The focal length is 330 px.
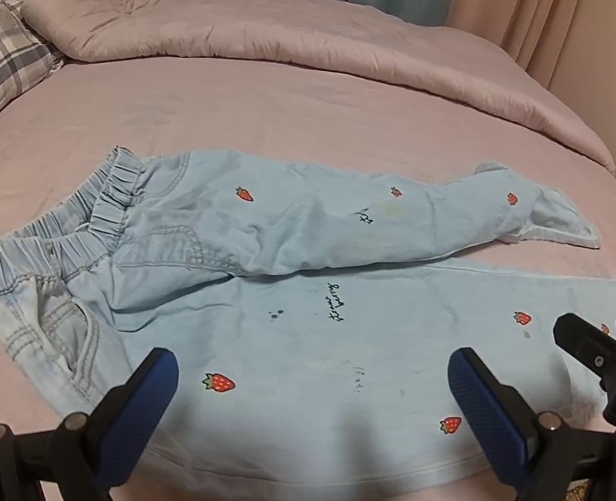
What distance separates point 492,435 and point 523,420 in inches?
0.47

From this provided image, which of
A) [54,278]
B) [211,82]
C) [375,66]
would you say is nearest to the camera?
[54,278]

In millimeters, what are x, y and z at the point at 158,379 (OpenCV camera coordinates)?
(-49, 42, 95)

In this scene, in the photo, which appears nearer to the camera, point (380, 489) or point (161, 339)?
point (380, 489)

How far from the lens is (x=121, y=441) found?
0.216 ft

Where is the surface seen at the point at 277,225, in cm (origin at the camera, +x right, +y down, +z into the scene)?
(-2.3, -1.9, 25.0)

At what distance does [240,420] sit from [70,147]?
1.290 feet

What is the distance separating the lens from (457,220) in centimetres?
27.9

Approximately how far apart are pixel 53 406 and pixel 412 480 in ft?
0.638

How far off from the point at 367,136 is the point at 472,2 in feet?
4.167

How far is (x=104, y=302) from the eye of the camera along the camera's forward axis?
19.2 cm

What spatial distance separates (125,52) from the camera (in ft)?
1.810

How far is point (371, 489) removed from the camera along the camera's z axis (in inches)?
5.94

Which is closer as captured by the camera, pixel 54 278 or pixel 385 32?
pixel 54 278

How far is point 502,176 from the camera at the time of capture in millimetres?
318

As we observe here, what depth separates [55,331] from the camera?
0.399 ft

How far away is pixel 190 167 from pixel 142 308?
160mm

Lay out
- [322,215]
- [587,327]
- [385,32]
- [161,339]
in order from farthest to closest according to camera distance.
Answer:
[385,32] > [322,215] > [161,339] > [587,327]

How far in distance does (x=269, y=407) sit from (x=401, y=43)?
899 millimetres

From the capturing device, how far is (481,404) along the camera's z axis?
0.268 feet

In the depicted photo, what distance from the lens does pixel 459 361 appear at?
0.101 metres

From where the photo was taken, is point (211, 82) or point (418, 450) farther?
point (211, 82)

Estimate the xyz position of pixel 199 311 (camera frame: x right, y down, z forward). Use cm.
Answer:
(-7.3, 4.1, 21.3)
